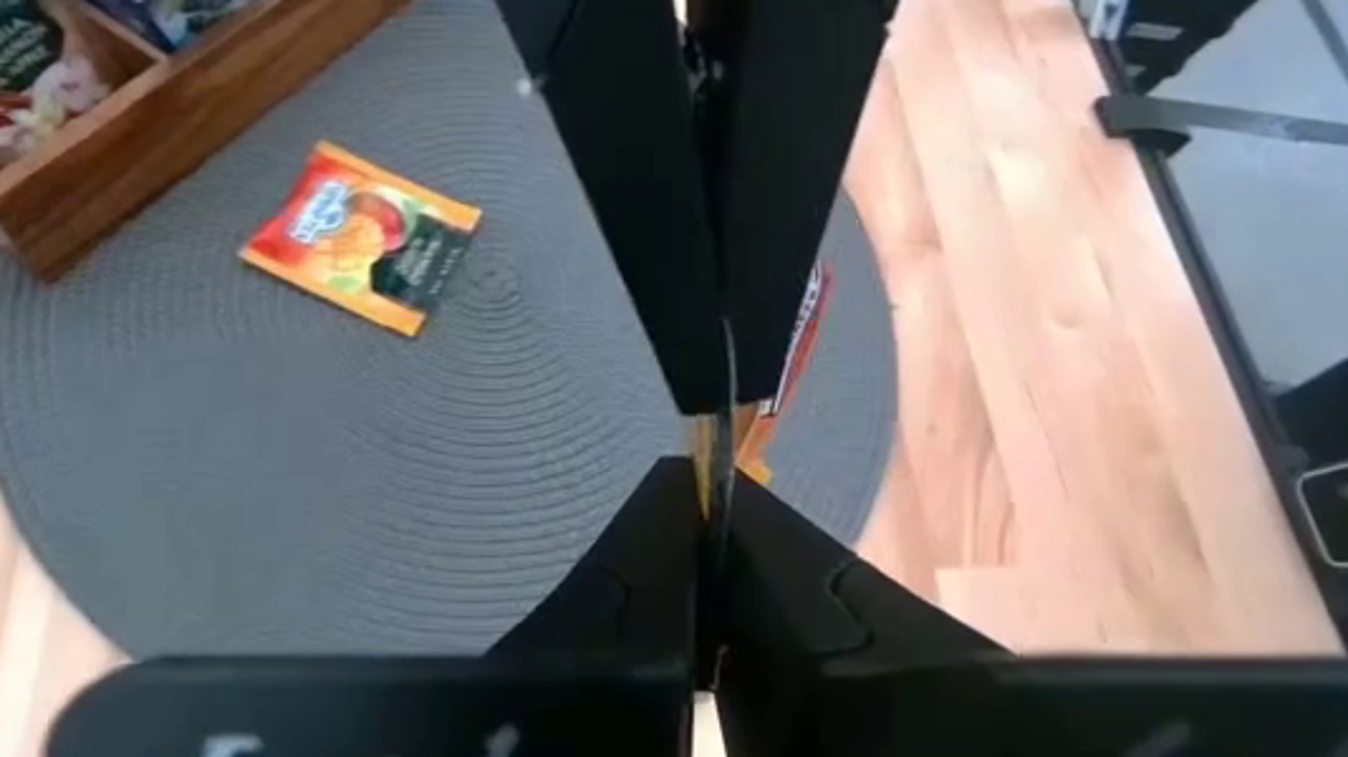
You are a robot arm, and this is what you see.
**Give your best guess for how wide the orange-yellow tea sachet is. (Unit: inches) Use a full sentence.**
Measured across, the orange-yellow tea sachet comes to 2.8 inches.

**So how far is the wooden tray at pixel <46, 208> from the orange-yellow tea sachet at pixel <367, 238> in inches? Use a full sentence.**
The Euclidean distance from the wooden tray at pixel <46, 208> to the orange-yellow tea sachet at pixel <367, 238> measures 4.3 inches.

